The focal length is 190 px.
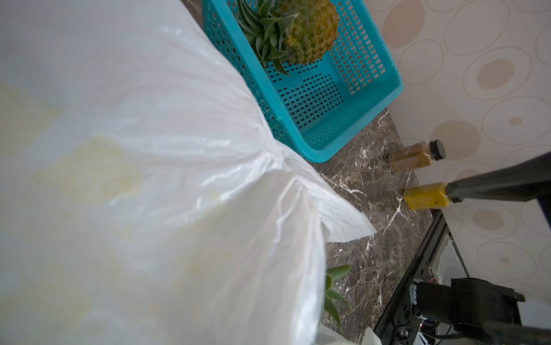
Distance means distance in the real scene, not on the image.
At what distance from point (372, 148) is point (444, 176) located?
297 millimetres

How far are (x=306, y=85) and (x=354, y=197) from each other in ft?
0.78

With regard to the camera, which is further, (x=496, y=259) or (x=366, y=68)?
(x=496, y=259)

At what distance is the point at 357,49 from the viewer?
16.42 inches

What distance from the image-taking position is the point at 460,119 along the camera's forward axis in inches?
20.35

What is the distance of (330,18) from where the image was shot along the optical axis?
12.43 inches

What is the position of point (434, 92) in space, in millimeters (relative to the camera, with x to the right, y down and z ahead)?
(451, -208, 539)

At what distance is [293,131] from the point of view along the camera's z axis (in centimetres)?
19.7

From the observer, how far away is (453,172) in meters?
0.56

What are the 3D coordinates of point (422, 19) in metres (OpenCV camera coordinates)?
(0.398, -0.380, 0.514)

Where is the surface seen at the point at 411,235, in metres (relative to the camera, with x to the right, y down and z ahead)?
(0.347, 0.148, 0.484)

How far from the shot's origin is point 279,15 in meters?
0.28

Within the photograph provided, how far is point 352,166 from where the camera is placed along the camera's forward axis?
419mm

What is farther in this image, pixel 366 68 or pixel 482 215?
pixel 482 215

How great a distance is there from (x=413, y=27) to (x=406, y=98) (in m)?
0.17

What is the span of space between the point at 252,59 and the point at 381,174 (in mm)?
417

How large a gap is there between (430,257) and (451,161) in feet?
0.88

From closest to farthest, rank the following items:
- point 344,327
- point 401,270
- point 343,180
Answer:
point 344,327
point 343,180
point 401,270

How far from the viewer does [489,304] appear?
1.012 feet

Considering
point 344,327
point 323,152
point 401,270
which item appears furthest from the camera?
point 401,270

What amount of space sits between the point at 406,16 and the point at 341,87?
30.9 centimetres

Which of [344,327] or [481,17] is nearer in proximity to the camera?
[344,327]

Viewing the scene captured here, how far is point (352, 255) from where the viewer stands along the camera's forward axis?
356 mm
